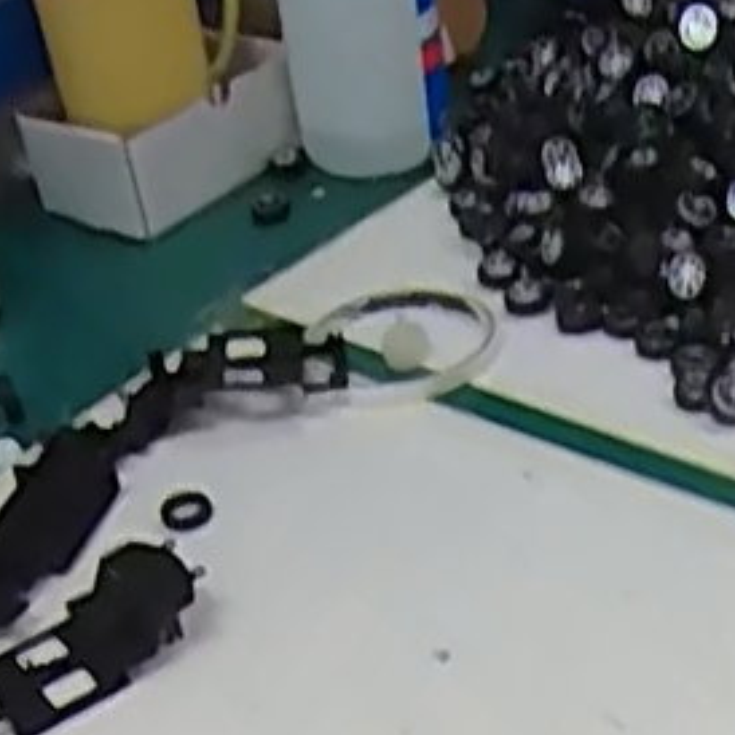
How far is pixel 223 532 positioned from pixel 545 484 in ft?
0.401

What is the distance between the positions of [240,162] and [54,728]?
0.395m

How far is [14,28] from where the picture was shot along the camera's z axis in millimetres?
806

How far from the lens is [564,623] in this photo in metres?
0.505

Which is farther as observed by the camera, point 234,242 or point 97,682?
point 234,242

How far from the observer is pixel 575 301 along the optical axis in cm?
65.7

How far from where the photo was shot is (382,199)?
2.558ft

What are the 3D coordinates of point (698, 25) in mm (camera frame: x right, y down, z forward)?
(155, -159, 732)

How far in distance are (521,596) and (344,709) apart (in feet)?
0.266

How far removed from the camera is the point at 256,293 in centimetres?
71.6

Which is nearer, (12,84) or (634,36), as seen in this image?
(634,36)

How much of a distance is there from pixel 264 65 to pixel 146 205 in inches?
4.26

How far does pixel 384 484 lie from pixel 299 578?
0.065 meters

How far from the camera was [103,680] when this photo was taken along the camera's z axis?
0.506 m

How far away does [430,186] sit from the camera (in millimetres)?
776

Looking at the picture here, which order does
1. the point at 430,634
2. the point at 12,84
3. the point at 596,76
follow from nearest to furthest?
the point at 430,634, the point at 596,76, the point at 12,84

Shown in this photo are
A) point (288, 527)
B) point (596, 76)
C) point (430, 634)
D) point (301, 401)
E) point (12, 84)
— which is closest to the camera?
point (430, 634)

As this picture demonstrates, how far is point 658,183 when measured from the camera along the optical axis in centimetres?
66.1

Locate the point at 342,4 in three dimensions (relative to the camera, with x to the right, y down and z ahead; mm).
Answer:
(-13, -180, 782)

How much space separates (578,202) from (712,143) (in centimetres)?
6.2

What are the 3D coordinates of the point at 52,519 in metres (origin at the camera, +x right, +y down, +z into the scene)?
(-0.121, 0.058, 0.579)

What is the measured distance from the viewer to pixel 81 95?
79.9 centimetres

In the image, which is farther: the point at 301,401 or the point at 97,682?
the point at 301,401
